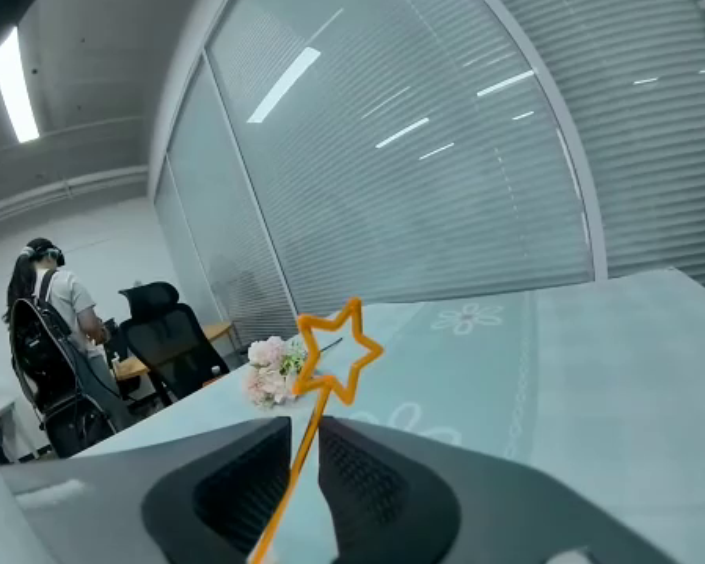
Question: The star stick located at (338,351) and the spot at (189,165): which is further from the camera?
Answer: the spot at (189,165)

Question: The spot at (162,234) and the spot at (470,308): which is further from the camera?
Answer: the spot at (162,234)

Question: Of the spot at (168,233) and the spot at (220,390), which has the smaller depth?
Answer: the spot at (220,390)

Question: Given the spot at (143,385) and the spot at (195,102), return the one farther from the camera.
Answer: the spot at (143,385)

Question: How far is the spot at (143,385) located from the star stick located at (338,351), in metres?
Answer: about 3.09 m

